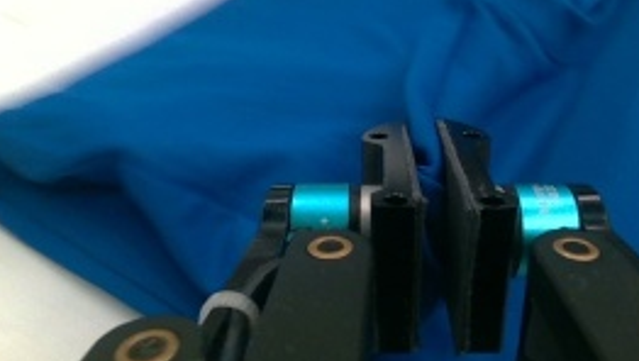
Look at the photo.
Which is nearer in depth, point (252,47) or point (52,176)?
point (52,176)

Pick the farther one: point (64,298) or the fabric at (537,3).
the fabric at (537,3)

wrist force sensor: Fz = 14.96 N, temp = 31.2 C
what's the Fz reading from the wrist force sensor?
14.96 N

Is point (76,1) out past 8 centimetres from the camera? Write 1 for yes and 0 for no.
1

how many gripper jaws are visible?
two

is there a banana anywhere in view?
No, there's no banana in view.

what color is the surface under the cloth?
white or off-white

